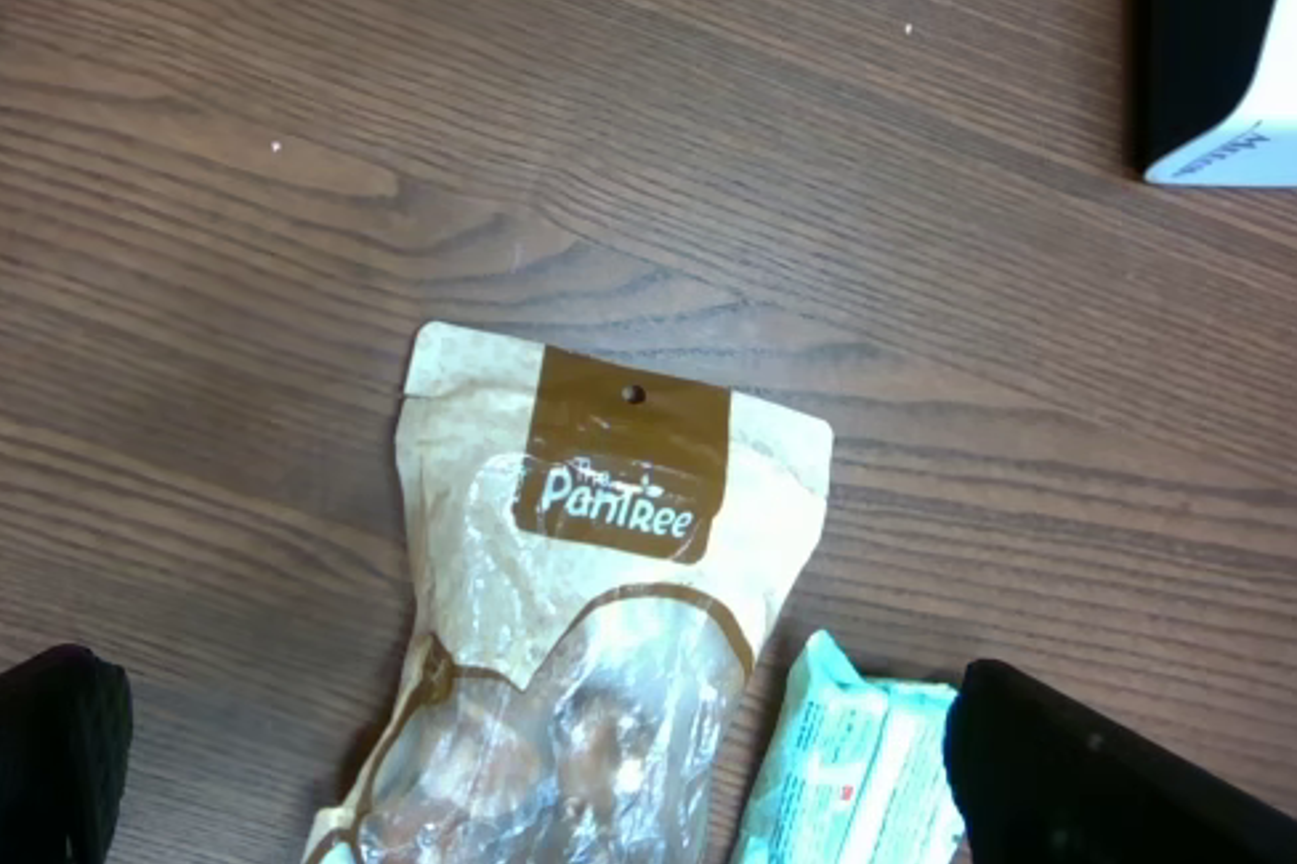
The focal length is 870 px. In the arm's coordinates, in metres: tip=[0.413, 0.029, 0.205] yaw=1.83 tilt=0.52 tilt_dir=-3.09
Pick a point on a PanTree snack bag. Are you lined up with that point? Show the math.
PanTree snack bag: at (617, 485)
Where the gripper would land: (456, 526)
Gap right in the image ≈ 0.053 m
Gap up in the image ≈ 0.013 m
Image right, in the arm's axes = (cos(yaw), sin(yaw)) = (cos(1.83), sin(1.83)) = (-0.256, 0.967)
Image up, in the arm's axes = (-sin(yaw), cos(yaw)) = (-0.967, -0.256)
Move = gap right * image right + gap up * image up = 0.053 * (-0.256, 0.967) + 0.013 * (-0.967, -0.256) = (-0.026, 0.048) m
Target = tip + move = (0.413, 0.029) + (-0.026, 0.048) = (0.387, 0.077) m
Length of the move = sqrt((-0.026)^2 + 0.048^2) = 0.055 m
Lined up (within 0.02 m)? 0.055 >= 0.02, so no
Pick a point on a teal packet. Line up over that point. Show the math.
Teal packet: at (854, 812)
Where the gripper would land: (456, 526)
Gap right in the image ≈ 0.135 m
Gap up in the image ≈ -0.097 m
Image right, in the arm's axes = (cos(yaw), sin(yaw)) = (cos(1.83), sin(1.83)) = (-0.256, 0.967)
Image up, in the arm's axes = (-sin(yaw), cos(yaw)) = (-0.967, -0.256)
Move = gap right * image right + gap up * image up = 0.135 * (-0.256, 0.967) + (-0.097) * (-0.967, -0.256) = (0.059, 0.155) m
Target = tip + move = (0.413, 0.029) + (0.059, 0.155) = (0.472, 0.184) m
Length of the move = sqrt(0.059^2 + 0.155^2) = 0.166 m
Lined up to begin with (within 0.02 m)? 0.166 >= 0.02, so no
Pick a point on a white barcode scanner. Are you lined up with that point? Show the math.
White barcode scanner: at (1261, 41)
Where the gripper would land: (456, 526)
Gap right in the image ≈ 0.253 m
Gap up in the image ≈ 0.156 m
Image right, in the arm's axes = (cos(yaw), sin(yaw)) = (cos(1.83), sin(1.83)) = (-0.256, 0.967)
Image up, in the arm's axes = (-sin(yaw), cos(yaw)) = (-0.967, -0.256)
Move = gap right * image right + gap up * image up = 0.253 * (-0.256, 0.967) + 0.156 * (-0.967, -0.256) = (-0.216, 0.205) m
Target = tip + move = (0.413, 0.029) + (-0.216, 0.205) = (0.197, 0.234) m
Length of the move = sqrt((-0.216)^2 + 0.205^2) = 0.298 m
Lined up (within 0.02 m)? 0.298 >= 0.02, so no
